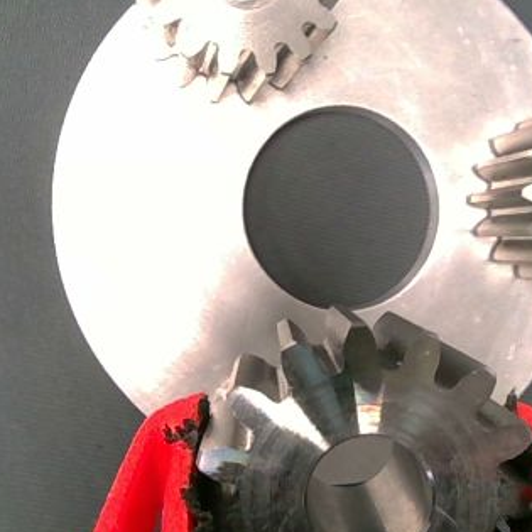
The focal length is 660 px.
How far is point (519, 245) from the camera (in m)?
0.165
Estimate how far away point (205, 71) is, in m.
0.151
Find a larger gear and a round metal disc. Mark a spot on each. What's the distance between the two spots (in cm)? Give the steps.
Larger gear: pixel (331, 421), depth ≈ 7.8 cm
Round metal disc: pixel (169, 291), depth ≈ 16.1 cm
Difference in the image plane ≈ 3.6 cm
Depth difference = 16.1 - 7.8 = 8.3 cm
Total distance = √(difference in the image plane² + depth difference²) = √(3.6² + 8.3²) = 9.0 cm
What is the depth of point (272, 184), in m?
0.168
